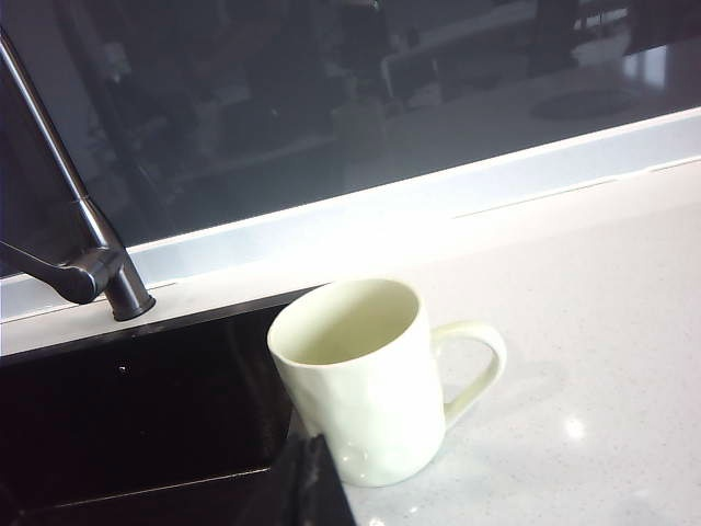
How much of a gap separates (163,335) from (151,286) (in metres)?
0.158

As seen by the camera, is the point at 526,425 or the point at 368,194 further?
the point at 368,194

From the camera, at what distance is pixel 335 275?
53.4 centimetres

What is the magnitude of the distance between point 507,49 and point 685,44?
0.196 m

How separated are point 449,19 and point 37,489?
0.604 m

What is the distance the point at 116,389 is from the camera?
1.581 feet

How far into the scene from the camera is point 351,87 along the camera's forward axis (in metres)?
0.555

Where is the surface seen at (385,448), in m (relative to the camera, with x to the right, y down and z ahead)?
(0.015, 0.098, 0.263)

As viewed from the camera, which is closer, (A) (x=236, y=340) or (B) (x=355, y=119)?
(A) (x=236, y=340)

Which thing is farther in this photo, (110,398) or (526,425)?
(110,398)

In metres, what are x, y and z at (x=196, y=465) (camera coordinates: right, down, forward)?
(-0.127, 0.161, 0.396)

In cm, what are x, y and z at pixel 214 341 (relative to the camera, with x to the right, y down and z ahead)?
(-13.6, 7.6, 47.7)

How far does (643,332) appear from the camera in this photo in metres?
0.340

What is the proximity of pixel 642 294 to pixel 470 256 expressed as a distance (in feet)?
0.526

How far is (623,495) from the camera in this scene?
23.9 cm

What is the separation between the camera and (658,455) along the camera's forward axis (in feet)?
0.834

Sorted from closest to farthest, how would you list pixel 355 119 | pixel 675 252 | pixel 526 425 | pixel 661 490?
pixel 661 490, pixel 526 425, pixel 675 252, pixel 355 119

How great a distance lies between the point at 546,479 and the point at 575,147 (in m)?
0.415

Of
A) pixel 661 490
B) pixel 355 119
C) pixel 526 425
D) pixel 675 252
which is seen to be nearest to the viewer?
pixel 661 490

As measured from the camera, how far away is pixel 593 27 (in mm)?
535

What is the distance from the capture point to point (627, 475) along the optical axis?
0.817 ft

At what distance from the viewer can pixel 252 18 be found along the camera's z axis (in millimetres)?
524

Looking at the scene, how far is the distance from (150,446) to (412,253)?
309 mm
